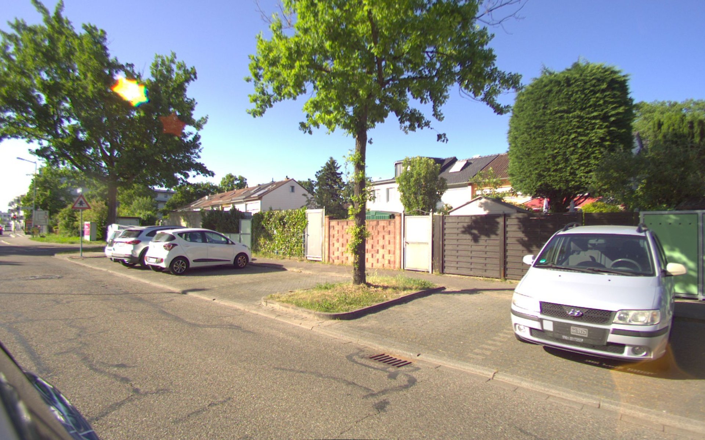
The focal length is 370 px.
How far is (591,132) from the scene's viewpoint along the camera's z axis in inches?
562

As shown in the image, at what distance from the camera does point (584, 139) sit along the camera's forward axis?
1431 centimetres

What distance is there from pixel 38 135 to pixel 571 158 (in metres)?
28.0

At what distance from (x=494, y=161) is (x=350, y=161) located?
1138 inches

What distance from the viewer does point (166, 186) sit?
19195 mm

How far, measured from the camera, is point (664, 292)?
4302 millimetres

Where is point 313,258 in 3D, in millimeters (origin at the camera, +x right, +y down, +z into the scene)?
(-1424, 1628, 15447)

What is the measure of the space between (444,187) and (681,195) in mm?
8550

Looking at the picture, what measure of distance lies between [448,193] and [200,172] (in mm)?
13831

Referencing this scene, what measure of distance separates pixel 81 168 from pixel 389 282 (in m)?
22.5

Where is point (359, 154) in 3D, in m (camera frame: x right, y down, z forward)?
(0.29, -1.47, 8.61)

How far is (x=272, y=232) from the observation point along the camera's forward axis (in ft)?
56.8

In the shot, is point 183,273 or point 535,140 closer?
point 183,273

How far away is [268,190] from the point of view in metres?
55.5

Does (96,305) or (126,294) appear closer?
(96,305)

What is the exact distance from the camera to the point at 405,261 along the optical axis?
12410mm

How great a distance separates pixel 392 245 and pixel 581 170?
814 centimetres

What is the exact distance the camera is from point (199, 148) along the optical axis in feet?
65.6

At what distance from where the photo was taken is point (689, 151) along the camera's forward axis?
32.2 feet

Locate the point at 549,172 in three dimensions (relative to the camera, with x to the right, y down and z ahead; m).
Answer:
(8.13, -1.81, 14.68)

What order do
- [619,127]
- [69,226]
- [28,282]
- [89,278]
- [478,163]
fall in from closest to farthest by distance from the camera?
[28,282], [89,278], [619,127], [478,163], [69,226]

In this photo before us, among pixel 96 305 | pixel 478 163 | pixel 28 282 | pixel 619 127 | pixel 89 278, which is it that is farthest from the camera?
pixel 478 163

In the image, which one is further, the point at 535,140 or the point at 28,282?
the point at 535,140
